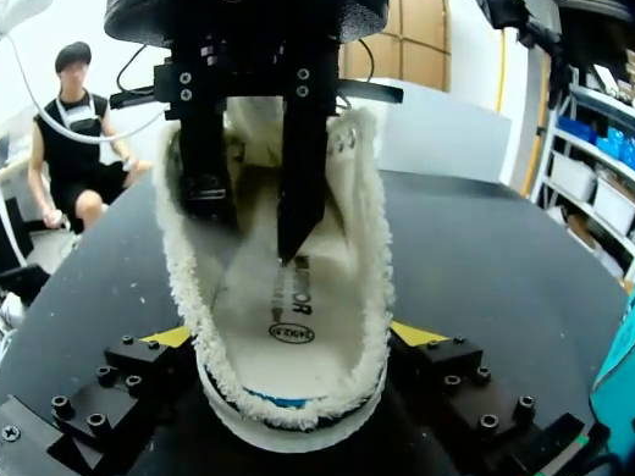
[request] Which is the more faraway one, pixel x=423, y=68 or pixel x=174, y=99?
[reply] pixel x=423, y=68
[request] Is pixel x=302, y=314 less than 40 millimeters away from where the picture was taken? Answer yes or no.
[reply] no
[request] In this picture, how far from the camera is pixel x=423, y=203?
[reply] about 290 millimeters
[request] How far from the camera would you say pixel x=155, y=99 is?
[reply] about 81 millimeters
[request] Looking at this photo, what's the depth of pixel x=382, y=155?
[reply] about 375 millimeters
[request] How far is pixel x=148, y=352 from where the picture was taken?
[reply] about 65 millimeters
